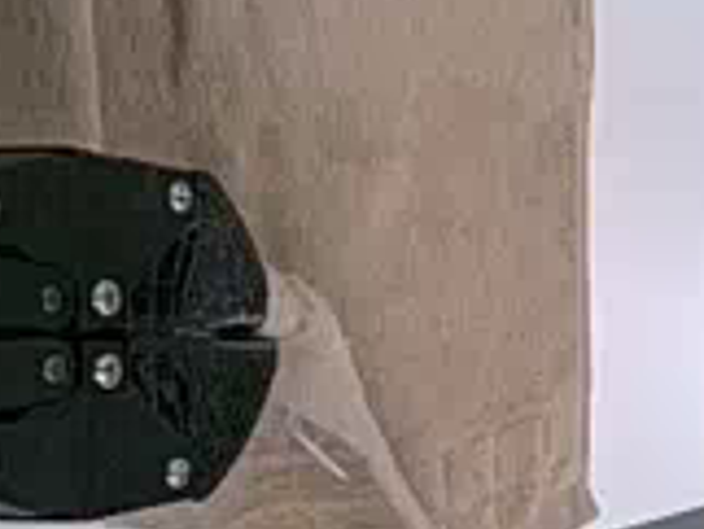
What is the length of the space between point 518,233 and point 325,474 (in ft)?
0.41

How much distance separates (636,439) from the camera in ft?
1.56

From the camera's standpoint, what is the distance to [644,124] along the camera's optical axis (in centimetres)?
43.7

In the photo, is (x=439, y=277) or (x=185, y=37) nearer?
(x=185, y=37)

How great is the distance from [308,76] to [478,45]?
0.07 metres

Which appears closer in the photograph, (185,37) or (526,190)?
(185,37)

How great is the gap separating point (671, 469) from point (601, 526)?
6.1 cm

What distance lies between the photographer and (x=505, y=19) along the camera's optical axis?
1.220 ft

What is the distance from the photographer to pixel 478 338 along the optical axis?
38.7cm

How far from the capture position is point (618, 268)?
443 mm

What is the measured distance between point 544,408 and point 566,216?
8.6 centimetres

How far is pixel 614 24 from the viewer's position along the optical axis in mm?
413

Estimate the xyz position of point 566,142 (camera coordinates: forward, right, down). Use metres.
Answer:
(0.396, 0.090, -0.052)

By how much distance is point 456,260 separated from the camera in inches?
14.82

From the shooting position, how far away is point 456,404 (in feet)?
1.27

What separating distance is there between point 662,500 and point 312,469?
24.7 centimetres

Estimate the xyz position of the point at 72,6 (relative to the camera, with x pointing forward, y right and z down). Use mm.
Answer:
(294, -74, -71)

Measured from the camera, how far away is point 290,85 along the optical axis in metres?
0.33

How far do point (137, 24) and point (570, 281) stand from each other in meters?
0.20

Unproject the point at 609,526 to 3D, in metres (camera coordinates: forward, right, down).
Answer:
(0.473, 0.132, 0.137)
